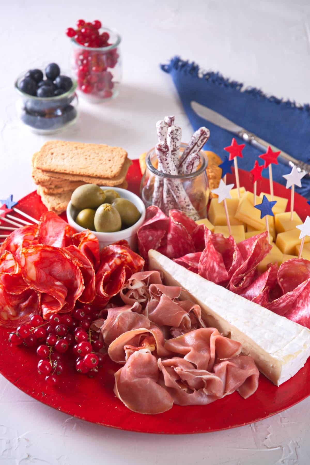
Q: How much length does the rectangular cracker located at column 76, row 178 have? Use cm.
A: 8.0
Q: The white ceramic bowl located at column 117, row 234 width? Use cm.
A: 5.9
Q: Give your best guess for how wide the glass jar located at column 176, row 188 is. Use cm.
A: 6.0
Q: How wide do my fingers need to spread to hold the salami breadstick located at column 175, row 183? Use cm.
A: 0.9
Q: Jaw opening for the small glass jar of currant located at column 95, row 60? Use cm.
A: 5.1
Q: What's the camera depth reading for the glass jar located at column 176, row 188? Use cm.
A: 62.6
